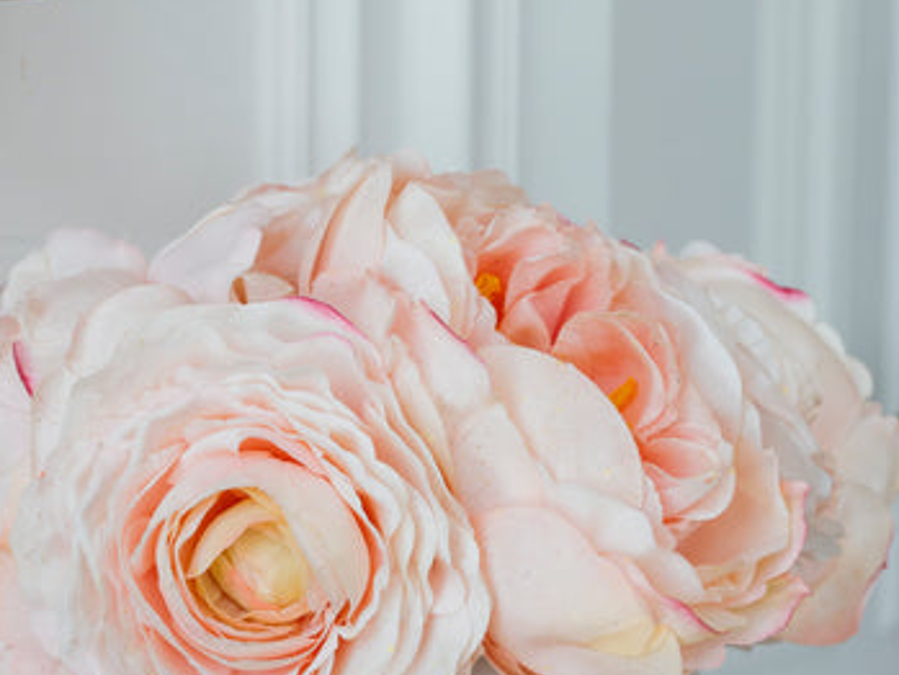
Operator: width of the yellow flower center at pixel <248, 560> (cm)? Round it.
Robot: I'd estimate 3 cm.
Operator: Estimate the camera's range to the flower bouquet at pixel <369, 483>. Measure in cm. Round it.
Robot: Looks like 58 cm.
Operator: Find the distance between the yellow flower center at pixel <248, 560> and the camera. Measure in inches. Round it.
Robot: The camera is 23 in from the yellow flower center at pixel <248, 560>.
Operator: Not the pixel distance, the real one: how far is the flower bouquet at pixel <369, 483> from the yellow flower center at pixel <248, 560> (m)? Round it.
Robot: Just about 0.04 m.
